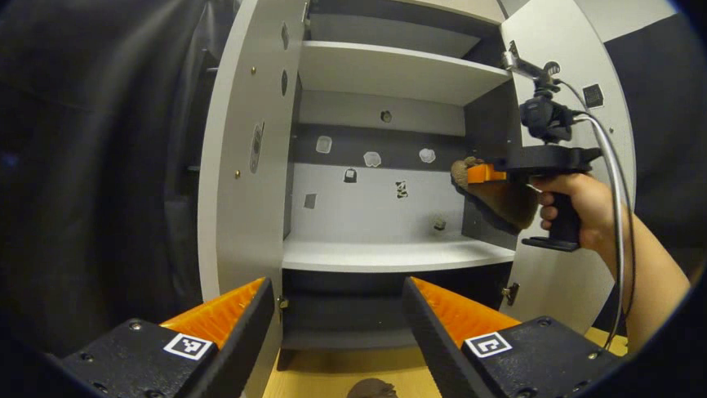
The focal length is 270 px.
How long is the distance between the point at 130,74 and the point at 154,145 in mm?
241

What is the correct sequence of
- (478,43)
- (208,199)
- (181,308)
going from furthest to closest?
(181,308)
(478,43)
(208,199)

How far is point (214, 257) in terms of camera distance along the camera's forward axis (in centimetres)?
14.7

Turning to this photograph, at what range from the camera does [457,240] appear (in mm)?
635

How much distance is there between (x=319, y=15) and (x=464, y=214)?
2.343 ft

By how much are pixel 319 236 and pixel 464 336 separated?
0.590 meters

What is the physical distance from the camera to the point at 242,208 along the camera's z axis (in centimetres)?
19.7

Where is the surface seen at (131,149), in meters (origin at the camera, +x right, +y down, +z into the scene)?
(-0.535, -0.114, 0.449)

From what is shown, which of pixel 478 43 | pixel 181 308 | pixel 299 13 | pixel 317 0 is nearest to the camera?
pixel 299 13

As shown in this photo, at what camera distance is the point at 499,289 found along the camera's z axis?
1.530 feet

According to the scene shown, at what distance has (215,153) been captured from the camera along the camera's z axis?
144 millimetres

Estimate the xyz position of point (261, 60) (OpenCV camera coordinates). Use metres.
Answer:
(-0.081, -0.138, 0.190)

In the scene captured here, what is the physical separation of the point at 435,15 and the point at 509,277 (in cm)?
66.9

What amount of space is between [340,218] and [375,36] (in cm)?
56.3

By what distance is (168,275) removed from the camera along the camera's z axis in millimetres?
618

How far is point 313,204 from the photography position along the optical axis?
0.666 m

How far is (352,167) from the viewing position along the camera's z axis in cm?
66.5

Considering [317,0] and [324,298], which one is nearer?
[317,0]

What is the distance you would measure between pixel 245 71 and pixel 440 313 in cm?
21.6

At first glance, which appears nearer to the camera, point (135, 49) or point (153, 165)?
point (135, 49)

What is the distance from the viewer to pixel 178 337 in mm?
66

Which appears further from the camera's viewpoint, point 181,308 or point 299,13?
point 181,308

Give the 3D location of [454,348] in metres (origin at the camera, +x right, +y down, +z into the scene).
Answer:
(0.038, 0.065, 0.078)
